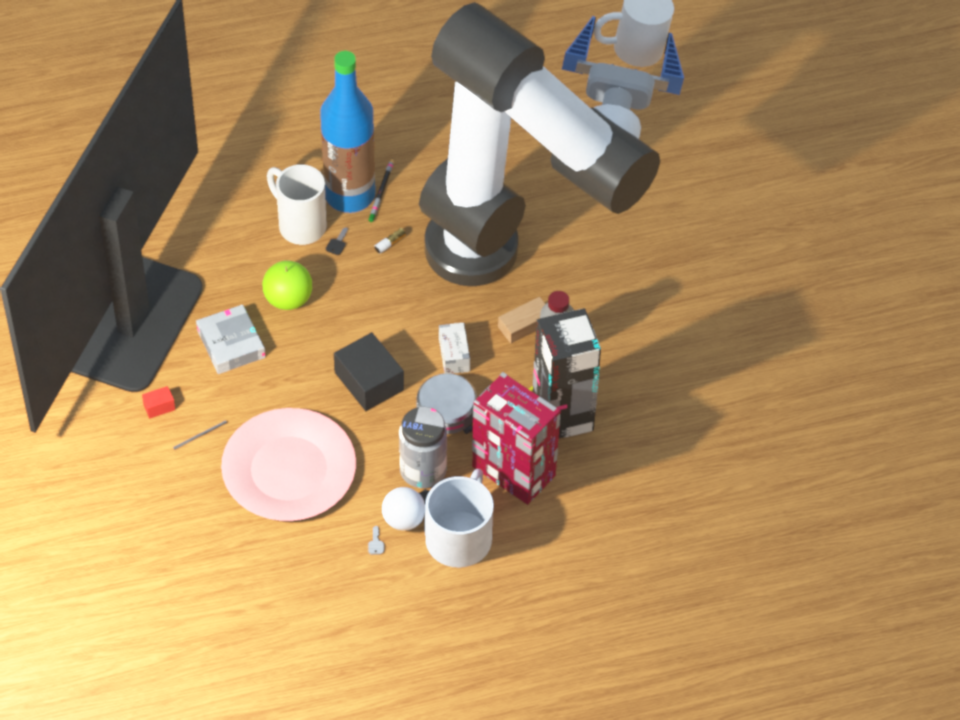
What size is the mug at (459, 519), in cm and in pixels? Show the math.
Real size ≈ 12.0 cm
Endpoints: (459, 477), (459, 566)
Apparent size = 566 - 477 = 89 px
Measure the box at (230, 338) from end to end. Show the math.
Real size ≈ 7.4 cm
Endpoints: (206, 348), (254, 330)
Apparent size = √((254 - 206)² + (348 - 330)²) = 51 px
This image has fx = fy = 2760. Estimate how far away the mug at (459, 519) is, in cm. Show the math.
Distance = focal length × real size / apparent size = 2760 × 12.0 / 89 = 372.1 cm
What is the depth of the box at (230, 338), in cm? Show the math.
Distance = focal length × real size / apparent size = 2760 × 7.4 / 51 = 400.5 cm
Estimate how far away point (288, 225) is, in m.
4.026
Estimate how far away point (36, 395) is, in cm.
371.6
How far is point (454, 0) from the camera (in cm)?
433.6
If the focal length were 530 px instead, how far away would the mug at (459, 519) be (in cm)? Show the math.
Distance = focal length × real size / apparent size = 530 × 12.0 / 89 = 71.5 cm
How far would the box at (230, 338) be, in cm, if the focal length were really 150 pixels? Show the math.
Distance = focal length × real size / apparent size = 150 × 7.4 / 51 = 21.8 cm
